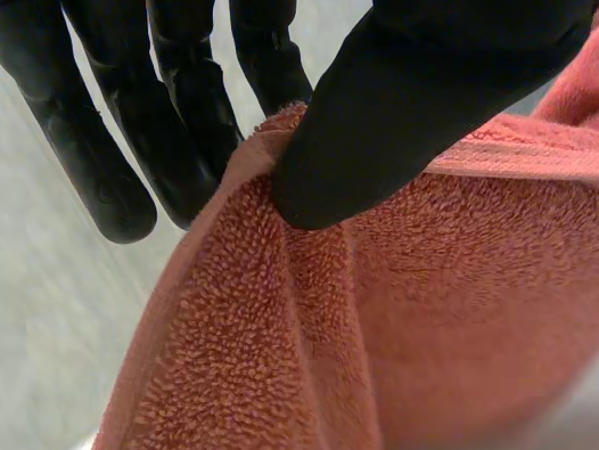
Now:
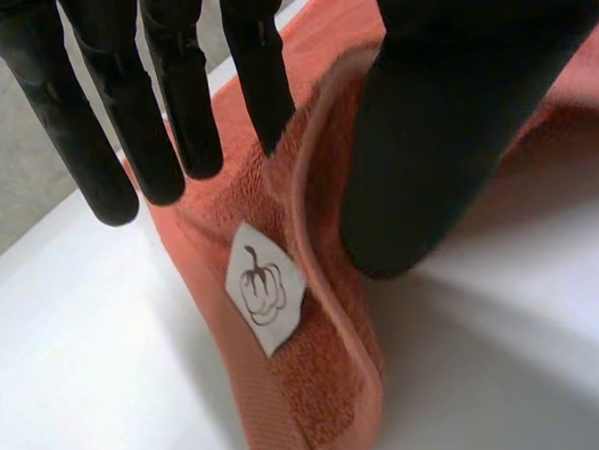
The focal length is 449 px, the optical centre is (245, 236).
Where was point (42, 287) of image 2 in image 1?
out of view
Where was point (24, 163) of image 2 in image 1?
out of view
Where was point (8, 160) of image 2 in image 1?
out of view
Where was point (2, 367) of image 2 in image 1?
out of view
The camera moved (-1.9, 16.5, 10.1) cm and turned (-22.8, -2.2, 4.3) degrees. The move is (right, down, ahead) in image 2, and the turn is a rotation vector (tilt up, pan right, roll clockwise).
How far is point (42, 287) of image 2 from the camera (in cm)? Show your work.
Same point in image 1: out of view, so can't triangulate
Estimated depth ≈ 41.7 cm
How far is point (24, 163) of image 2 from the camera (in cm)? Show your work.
Same point in image 1: out of view, so can't triangulate
Estimated depth ≈ 60.0 cm
